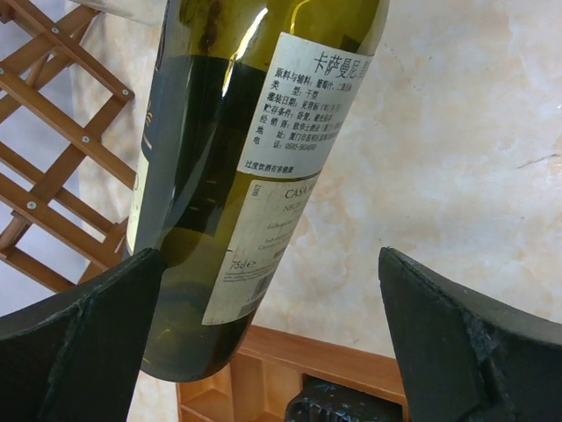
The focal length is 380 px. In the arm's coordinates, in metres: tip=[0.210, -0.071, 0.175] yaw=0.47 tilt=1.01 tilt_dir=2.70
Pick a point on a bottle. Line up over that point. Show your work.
Bottle: pixel (263, 61)
Where the gripper would land: (275, 258)
Gap right in the picture ≈ 0.019 m (as if seen from straight overhead; perspective puts the point's pixel left of the landing spot)
Gap up in the picture ≈ 0.068 m
Picture right, in the arm's axes = (cos(yaw), sin(yaw)) = (cos(0.47), sin(0.47)) = (0.892, 0.453)
Picture up, in the arm's axes = (-sin(yaw), cos(yaw)) = (-0.453, 0.892)
Move = gap right × picture right + gap up × picture up = 0.019 × (0.892, 0.453) + 0.068 × (-0.453, 0.892) = (-0.014, 0.069) m
Goal = tip + move = (0.210, -0.071) + (-0.014, 0.069) = (0.196, -0.002) m
Length of the move = √((-0.014)² + 0.069²) = 0.070 m
Already lined up (within 0.02 m)? 0.070 ≥ 0.02, so no
